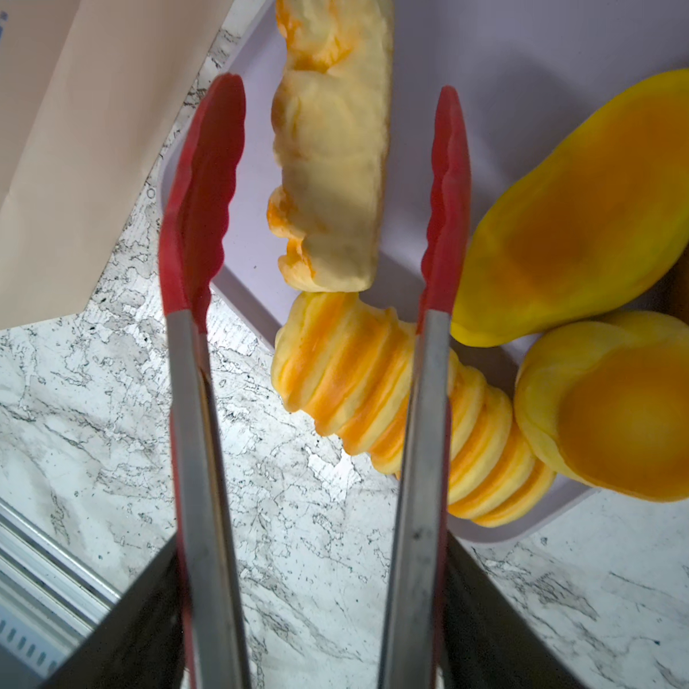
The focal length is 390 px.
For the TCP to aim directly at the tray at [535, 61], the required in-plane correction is 10.0 cm right and 11.1 cm up.
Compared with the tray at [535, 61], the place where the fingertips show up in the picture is lower.
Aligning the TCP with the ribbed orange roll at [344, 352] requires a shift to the right.
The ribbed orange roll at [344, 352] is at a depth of 16.7 cm.
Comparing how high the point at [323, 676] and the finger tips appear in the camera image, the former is lower.
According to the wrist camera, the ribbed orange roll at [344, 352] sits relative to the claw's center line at 0.5 cm up.
